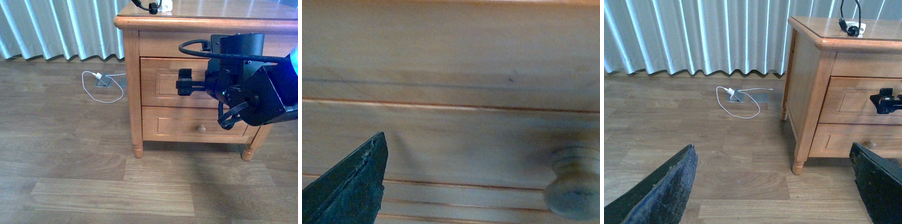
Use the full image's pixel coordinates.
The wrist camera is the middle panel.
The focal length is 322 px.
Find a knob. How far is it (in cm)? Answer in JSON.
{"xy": [582, 184], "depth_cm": 9.9}
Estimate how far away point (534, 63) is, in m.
0.073
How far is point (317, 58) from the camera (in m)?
0.078
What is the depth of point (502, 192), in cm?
14.5
